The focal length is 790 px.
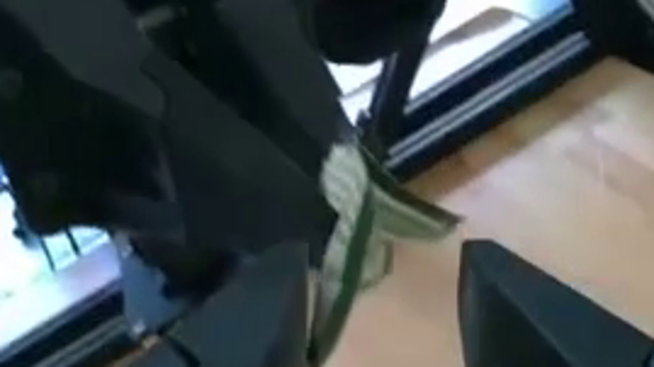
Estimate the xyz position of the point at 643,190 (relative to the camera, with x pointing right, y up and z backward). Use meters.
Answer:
(0.188, -0.004, -0.480)

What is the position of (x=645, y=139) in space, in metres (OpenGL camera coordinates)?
(0.204, 0.029, -0.513)

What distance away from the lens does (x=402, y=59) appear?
550 mm

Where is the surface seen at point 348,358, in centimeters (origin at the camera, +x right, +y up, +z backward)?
(1.3, -10.5, -48.0)

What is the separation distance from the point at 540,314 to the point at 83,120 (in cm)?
10.3

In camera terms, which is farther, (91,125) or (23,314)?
(23,314)

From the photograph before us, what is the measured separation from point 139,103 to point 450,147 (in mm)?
468

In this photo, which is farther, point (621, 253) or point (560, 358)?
point (621, 253)

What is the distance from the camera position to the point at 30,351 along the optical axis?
1.986 ft

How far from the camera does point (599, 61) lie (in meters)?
0.602

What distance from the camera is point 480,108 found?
59.3cm

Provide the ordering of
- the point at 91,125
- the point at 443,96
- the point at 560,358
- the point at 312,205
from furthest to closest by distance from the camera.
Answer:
1. the point at 443,96
2. the point at 91,125
3. the point at 312,205
4. the point at 560,358

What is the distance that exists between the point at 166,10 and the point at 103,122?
0.126 ft

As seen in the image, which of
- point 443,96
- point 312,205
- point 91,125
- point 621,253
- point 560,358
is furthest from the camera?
point 443,96

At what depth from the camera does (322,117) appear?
0.139 m

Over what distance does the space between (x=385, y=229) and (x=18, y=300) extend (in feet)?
2.050

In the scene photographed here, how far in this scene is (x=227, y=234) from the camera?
0.138 metres

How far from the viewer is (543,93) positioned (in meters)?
0.598

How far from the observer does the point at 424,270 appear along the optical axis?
51.2 cm

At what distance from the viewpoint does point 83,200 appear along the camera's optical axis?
0.552ft

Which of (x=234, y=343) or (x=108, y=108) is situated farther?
(x=108, y=108)

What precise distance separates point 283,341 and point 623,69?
55.5 centimetres
